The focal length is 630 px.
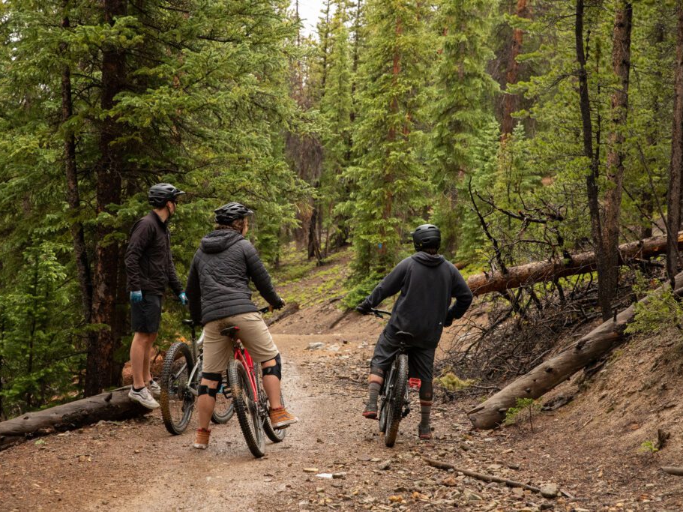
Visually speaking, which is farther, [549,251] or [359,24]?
[359,24]

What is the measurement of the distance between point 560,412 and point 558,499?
266cm

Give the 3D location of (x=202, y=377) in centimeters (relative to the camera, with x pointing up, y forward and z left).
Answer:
(-130, 671, 149)

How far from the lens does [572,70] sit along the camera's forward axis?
8.60 metres

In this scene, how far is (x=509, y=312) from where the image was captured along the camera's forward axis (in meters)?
10.7

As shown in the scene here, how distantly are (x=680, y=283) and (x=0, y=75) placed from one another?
1091cm

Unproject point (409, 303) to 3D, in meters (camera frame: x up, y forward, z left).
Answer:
(-0.54, 7.04, -0.76)

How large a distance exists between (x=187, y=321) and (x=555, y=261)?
600 centimetres

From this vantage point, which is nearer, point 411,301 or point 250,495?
point 250,495

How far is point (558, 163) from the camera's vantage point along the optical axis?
29.3 feet

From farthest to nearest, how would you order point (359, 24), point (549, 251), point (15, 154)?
point (359, 24), point (549, 251), point (15, 154)

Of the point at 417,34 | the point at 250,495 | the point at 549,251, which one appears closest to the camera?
the point at 250,495

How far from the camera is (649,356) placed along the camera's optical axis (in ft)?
24.4

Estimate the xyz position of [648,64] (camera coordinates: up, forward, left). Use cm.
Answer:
(285, 949, -457)

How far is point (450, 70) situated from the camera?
89.8 feet

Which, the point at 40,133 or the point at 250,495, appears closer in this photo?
the point at 250,495

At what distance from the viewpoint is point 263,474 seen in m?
5.99

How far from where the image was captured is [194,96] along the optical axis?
28.4ft

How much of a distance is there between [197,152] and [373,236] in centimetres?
1155

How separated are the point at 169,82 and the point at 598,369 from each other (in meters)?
7.10

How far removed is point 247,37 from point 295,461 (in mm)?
6691

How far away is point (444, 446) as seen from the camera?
289 inches

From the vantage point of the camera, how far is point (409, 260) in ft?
23.5
